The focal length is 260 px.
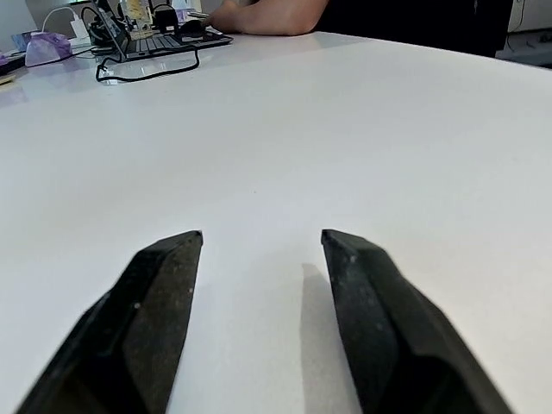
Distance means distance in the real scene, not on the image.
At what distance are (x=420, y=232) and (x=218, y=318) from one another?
4.04 inches

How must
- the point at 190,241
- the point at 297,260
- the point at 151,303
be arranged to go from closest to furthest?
the point at 151,303
the point at 190,241
the point at 297,260

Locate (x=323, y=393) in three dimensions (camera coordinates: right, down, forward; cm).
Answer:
(1.7, 5.3, 8.1)

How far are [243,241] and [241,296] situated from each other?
32mm

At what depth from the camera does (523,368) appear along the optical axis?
0.08 m

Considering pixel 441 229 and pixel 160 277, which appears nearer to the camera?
pixel 160 277

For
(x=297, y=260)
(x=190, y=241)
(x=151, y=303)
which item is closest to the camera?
(x=151, y=303)

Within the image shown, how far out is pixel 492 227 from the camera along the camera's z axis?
126mm

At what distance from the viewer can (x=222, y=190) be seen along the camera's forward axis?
173 mm

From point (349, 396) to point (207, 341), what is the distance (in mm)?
51

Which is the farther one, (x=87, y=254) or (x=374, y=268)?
(x=87, y=254)

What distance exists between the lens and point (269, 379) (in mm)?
85

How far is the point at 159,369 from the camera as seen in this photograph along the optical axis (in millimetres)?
66

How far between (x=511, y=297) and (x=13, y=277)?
0.737ft

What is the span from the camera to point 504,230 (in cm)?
12.4

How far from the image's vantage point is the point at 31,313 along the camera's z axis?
0.11 metres

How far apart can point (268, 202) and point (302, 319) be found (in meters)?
0.08

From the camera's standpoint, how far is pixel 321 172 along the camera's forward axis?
0.587 feet

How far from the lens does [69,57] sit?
750 mm

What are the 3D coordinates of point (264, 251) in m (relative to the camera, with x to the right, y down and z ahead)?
(-0.003, 0.015, 0.129)

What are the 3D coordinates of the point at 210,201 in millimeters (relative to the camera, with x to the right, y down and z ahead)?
(-38, -13, 165)

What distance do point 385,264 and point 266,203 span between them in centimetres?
9.9

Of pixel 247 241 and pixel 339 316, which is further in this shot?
pixel 247 241
